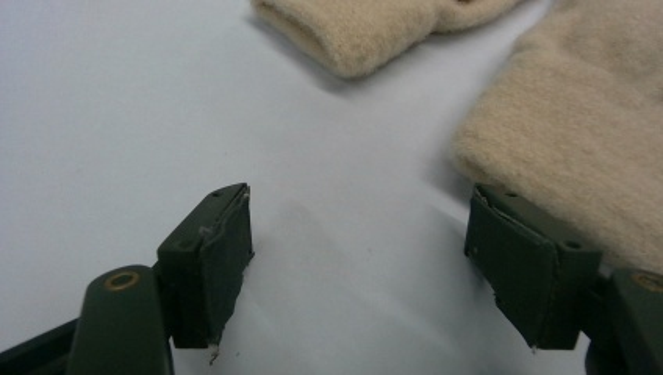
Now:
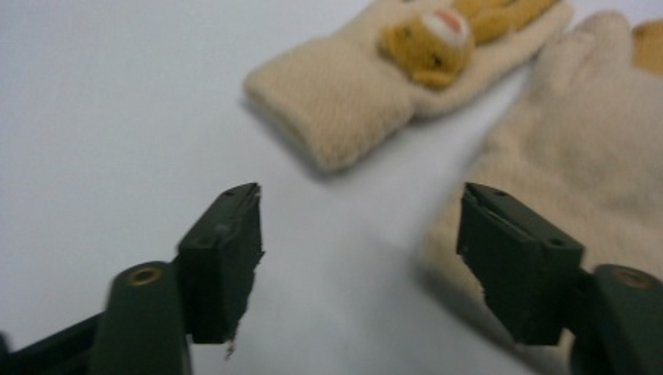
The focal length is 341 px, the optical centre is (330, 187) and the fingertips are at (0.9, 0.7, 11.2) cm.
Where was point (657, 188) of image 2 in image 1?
out of view
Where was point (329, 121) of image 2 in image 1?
[348, 19]
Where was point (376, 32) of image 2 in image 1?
out of view
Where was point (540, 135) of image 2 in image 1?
[581, 29]
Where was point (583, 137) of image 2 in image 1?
[632, 26]
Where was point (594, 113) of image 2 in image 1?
[644, 3]
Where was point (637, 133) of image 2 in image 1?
out of view
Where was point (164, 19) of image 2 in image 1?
out of view
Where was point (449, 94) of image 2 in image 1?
[474, 6]
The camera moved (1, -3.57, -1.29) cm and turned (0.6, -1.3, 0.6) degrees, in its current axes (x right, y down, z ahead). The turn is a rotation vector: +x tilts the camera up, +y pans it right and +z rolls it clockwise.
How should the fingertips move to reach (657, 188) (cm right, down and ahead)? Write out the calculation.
Same point in image 1: out of view, so can't triangulate
Estimated depth ≈ 12.0 cm
Right of the camera = (x − centre x) × depth ÷ focal length = (657 − 330) × 12.0 ÷ 341 = 11.5 cm
Down from the camera = (y − centre y) × depth ÷ focal length = (188 − 187) × 12.0 ÷ 341 = 0.0 cm
From the fingertips = (right, down, depth) − fingertips = (11.5, 0.0, 12.0) − (0.9, 0.7, 11.2) = (10.6, -0.7, 0.8) cm
Would closing now pinch that exact spot? no
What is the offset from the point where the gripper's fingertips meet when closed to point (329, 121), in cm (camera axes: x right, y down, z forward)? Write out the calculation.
Same point in image 1: (348, 19)
Lens distortion: small
With the camera's turn undone = (348, 19) rotated by (-0.6, 1.3, -0.6) degrees = (354, 23)
Disparity in y = 23 − 121 = -98 px
Pixels from centre = 23 − 187 = -164 px
Depth = (focal length × move down − pixels from centre × move ahead) ÷ disparity = (341 × (-3.57) − (-164) × (-1.29)) ÷ (-98) = (-1217.37 − 211.56) ÷ (-98) = -1428.93 ÷ (-98) = 14.6 cm
Right of the camera = (x − centre x) × depth ÷ focal length = (329 − 330) × 14.6 ÷ 341 = 0.0 cm
Down from the camera = (y − centre y) × depth ÷ focal length = (121 − 187) × 14.6 ÷ 341 = -2.8 cm
From the fingertips = (right, down, depth) − fingertips = (0.0, -2.8, 14.6) − (0.9, 0.7, 11.2) = (-0.9, -3.5, 3.4) cm
Would closing now pinch that exact spot? no
